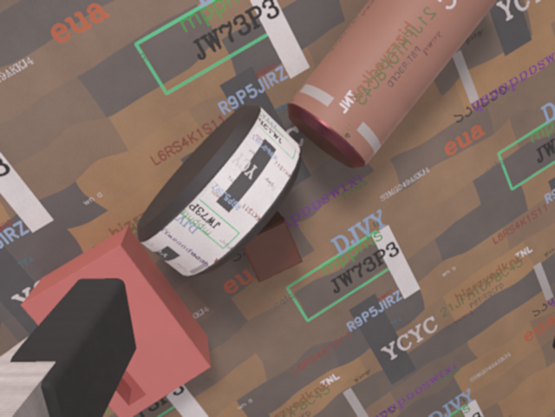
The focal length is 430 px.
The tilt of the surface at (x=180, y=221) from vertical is 66°.
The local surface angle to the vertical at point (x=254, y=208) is 79°.
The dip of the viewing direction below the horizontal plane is 72°.
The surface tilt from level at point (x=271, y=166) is 34°.
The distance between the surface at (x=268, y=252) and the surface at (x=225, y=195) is 8 cm.
